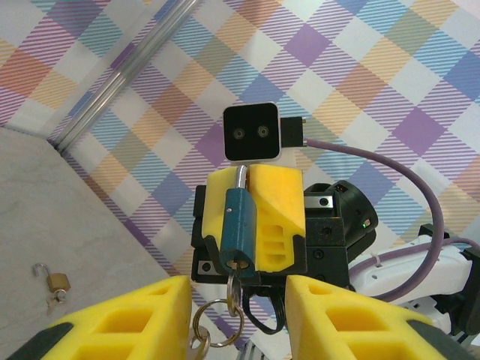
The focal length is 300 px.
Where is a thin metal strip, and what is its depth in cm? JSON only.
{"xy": [133, 64], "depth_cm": 81.8}
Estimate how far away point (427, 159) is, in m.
0.69
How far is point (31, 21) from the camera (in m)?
0.57
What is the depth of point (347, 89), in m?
0.74
